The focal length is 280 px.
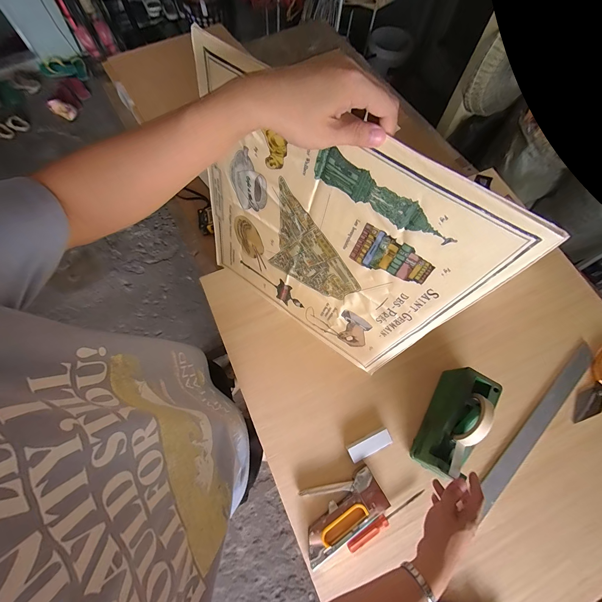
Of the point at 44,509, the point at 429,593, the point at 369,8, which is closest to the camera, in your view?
the point at 44,509

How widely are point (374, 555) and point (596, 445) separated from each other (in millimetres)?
530

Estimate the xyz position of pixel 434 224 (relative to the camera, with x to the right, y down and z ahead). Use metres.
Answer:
(0.147, -0.085, 0.310)

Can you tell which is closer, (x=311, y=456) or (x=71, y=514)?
(x=71, y=514)

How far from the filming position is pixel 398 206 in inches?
12.60

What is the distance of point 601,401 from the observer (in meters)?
0.622

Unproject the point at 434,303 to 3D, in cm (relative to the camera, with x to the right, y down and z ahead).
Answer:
(18.4, 0.3, 38.6)

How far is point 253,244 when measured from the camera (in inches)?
21.79

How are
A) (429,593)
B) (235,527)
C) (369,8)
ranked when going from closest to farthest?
(429,593)
(235,527)
(369,8)

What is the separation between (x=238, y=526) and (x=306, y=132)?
4.801 ft

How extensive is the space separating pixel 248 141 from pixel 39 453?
0.391m

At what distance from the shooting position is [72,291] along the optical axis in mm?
1473

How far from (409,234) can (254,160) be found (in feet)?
0.782

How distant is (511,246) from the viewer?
0.915 ft

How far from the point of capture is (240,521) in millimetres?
1186

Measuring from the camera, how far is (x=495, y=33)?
99.7 cm

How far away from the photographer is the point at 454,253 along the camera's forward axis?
0.319 meters

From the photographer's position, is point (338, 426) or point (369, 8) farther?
point (369, 8)

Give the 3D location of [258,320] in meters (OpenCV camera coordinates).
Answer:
(-0.099, 0.044, 0.652)

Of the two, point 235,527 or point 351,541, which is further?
point 235,527

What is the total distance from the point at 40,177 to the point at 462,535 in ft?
2.174

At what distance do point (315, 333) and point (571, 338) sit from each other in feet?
2.010

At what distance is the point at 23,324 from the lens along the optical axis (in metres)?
0.242
